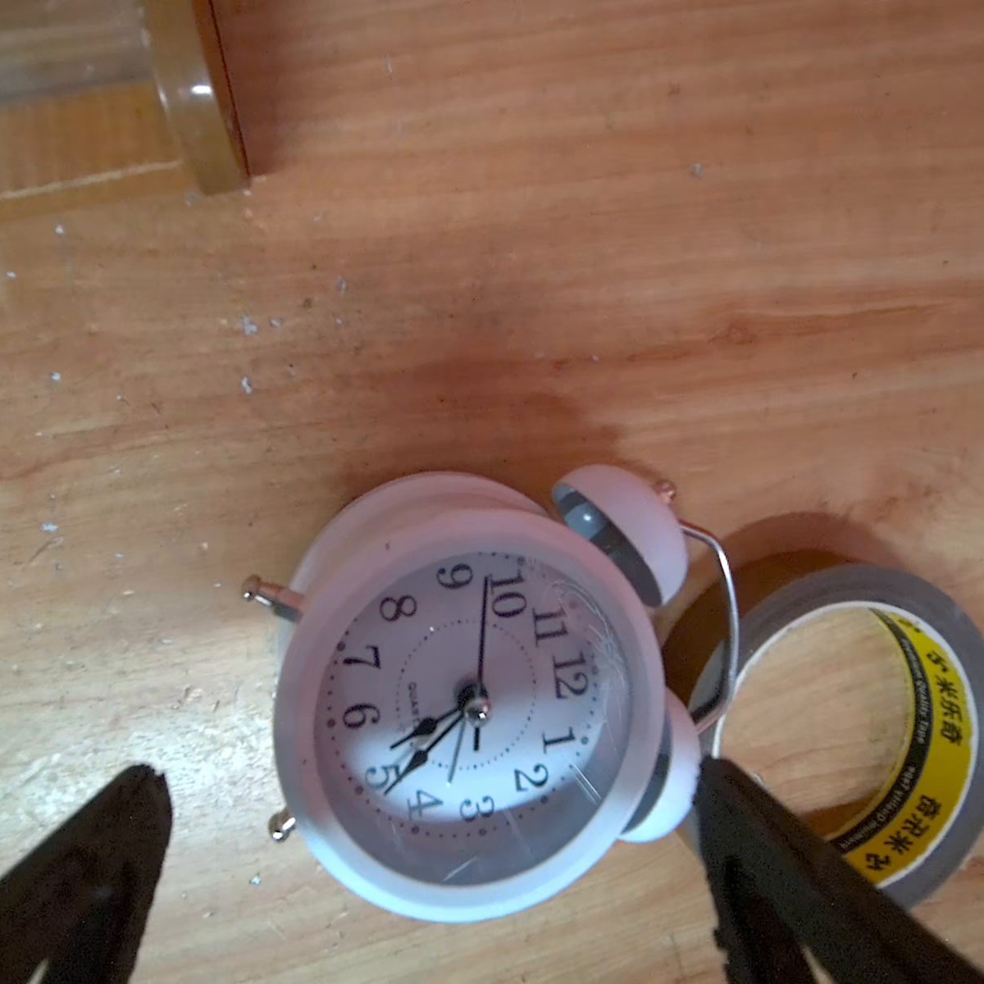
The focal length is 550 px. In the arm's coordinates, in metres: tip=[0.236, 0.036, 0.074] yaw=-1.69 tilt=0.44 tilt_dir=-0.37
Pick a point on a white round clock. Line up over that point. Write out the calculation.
White round clock: pixel (485, 732)
Spot straight below the gripper: (420, 738)
Gap right in the picture ≈ 0.014 m
Gap up in the picture ≈ 0.001 m
Picture right, in the arm's axes = (cos(yaw), sin(yaw)) = (cos(-1.69), sin(-1.69)) = (-0.119, -0.993)
Picture up, in the arm's axes = (-sin(yaw), cos(yaw)) = (0.993, -0.119)
Move = gap right × picture right + gap up × picture up = 0.014 × (-0.119, -0.993) + 0.001 × (0.993, -0.119) = (-0.001, -0.014) m
New position = tip + move = (0.236, 0.036) + (-0.001, -0.014) = (0.235, 0.022) m
Distance to move = √((-0.001)² + (-0.014)²) = 0.014 m
Lined up before the move (within 0.02 m)? 0.014 < 0.02, so yes
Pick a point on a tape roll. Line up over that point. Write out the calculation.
Tape roll: pixel (906, 838)
Spot straight below the gripper: (420, 738)
Gap right in the picture ≈ 0.152 m
Gap up in the picture ≈ -0.053 m
Picture right, in the arm's axes = (cos(yaw), sin(yaw)) = (cos(-1.69), sin(-1.69)) = (-0.119, -0.993)
Picture up, in the arm's axes = (-sin(yaw), cos(yaw)) = (0.993, -0.119)
Move = gap right × picture right + gap up × picture up = 0.152 × (-0.119, -0.993) + (-0.053) × (0.993, -0.119) = (-0.071, -0.145) m
New position = tip + move = (0.236, 0.036) + (-0.071, -0.145) = (0.165, -0.109) m
Distance to move = √((-0.071)² + (-0.145)²) = 0.161 m
Lined up before the move (within 0.02 m)? 0.161 ≥ 0.02, so no
